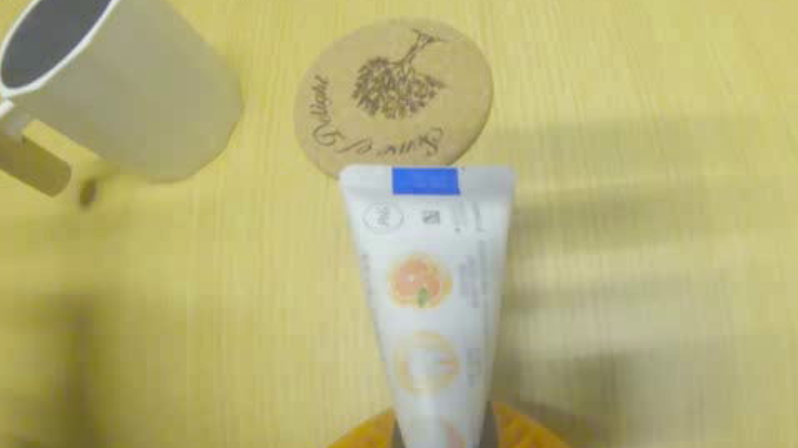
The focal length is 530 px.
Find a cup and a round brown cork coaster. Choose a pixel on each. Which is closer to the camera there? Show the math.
Cup: pixel (110, 69), depth ≈ 17.0 cm
Round brown cork coaster: pixel (392, 107), depth ≈ 22.6 cm
Depths: 17.0 < 22.6
Closer: cup
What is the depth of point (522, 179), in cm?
20.6
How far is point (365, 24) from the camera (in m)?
0.256
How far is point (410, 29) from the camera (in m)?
0.244
